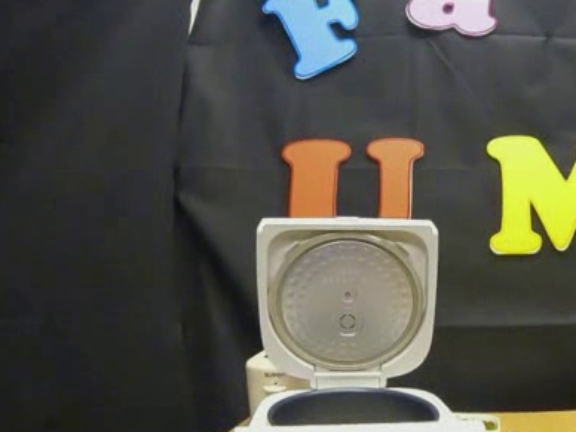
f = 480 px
(1) I'm trying to tell which is farther from the camera, the spot at (444, 162) or the spot at (270, 313). Format: JSON
Solution: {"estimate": "spot at (444, 162)"}
(2) depth of the spot at (322, 242)
I need it in meters. Format: JSON
Solution: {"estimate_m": 0.588}
(3) Does the spot at (463, 365) appear closer to the camera than the spot at (296, 128) in this picture? Format: JSON
Solution: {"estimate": true}
(4) What distance is the spot at (555, 186) from the camera at, in meters? Format: JSON
Solution: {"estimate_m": 0.898}
(5) Would the spot at (242, 216) be more than 0.51 meters from the camera in this shot? Format: JSON
Solution: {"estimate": true}
(6) If you stretched a string from the spot at (270, 313) straight to the spot at (242, 216), how long would it be, in meters? Format: JSON
Solution: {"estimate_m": 0.484}
